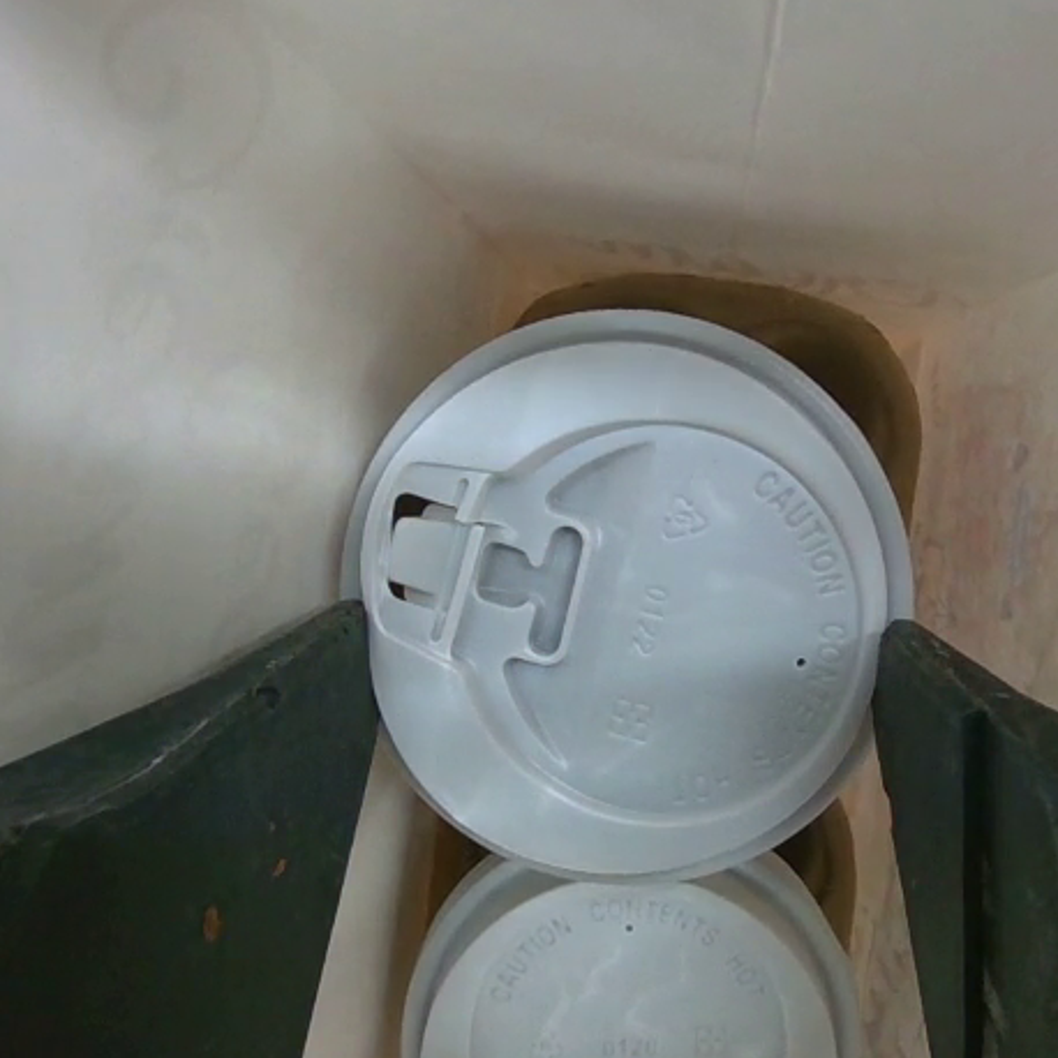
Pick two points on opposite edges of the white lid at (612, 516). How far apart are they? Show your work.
True size: about 8.3 cm
Endpoints: (556, 320), (713, 866)
Apparent size = sqrt((713 - 556)^2 + (866 - 320)^2) = 568 px
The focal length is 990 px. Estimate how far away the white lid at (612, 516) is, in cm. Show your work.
Depth = focal length * true size / apparent size = 990 * 8.3 / 568 = 14.5 cm
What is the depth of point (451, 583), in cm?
14.3
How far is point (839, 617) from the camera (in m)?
0.145
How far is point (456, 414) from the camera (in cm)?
14.1
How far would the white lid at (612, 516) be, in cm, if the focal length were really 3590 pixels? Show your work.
Depth = focal length * true size / apparent size = 3590 * 8.3 / 568 = 52.5 cm
